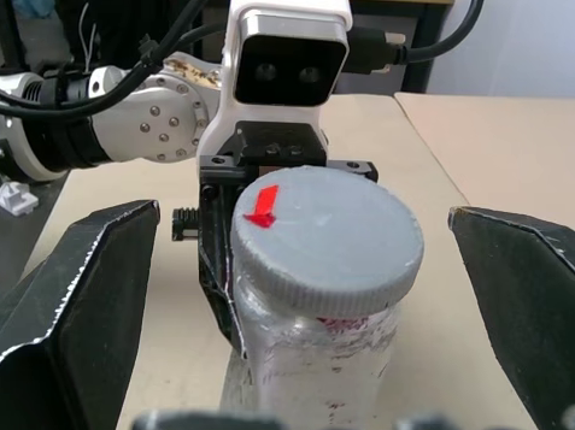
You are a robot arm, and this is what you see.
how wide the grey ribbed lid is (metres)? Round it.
0.04
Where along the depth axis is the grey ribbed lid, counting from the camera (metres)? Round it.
0.10
